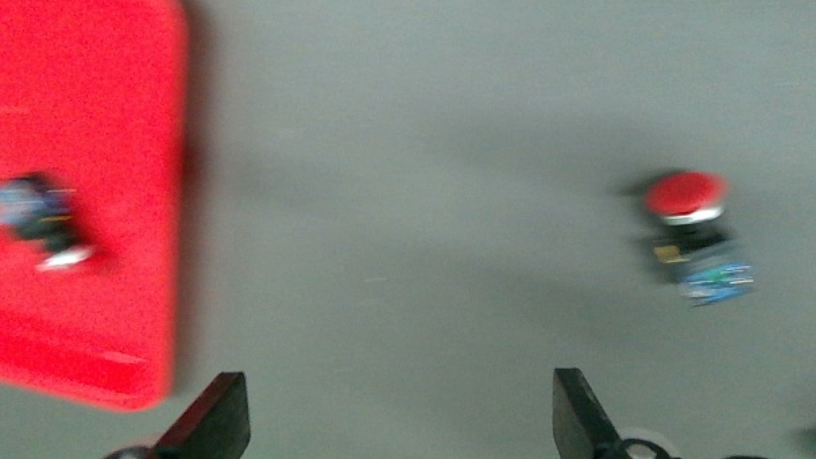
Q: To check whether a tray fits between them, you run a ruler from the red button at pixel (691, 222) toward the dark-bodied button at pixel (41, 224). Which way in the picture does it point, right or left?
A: left
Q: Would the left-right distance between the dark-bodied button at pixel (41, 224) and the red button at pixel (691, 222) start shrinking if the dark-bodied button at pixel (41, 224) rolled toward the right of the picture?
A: yes
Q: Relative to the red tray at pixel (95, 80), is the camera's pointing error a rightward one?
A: yes
